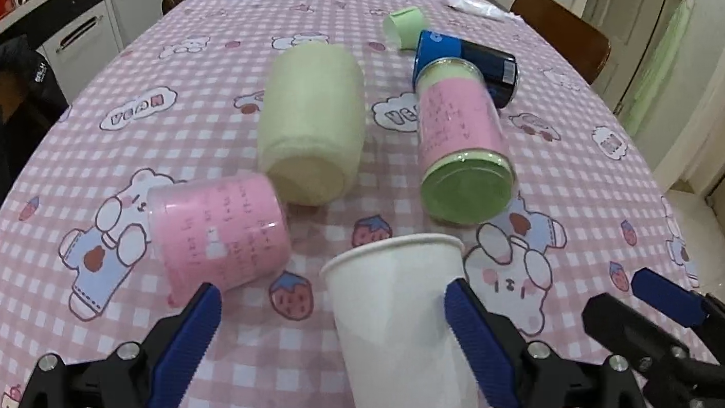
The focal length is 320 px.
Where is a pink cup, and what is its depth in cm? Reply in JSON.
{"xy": [221, 233], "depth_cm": 14.6}
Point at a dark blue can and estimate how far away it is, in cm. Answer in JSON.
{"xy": [485, 58], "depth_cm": 27.1}
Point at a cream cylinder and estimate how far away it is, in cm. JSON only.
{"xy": [310, 123], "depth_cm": 18.0}
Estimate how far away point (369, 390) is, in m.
0.115
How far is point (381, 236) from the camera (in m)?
0.211
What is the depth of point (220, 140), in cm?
26.4
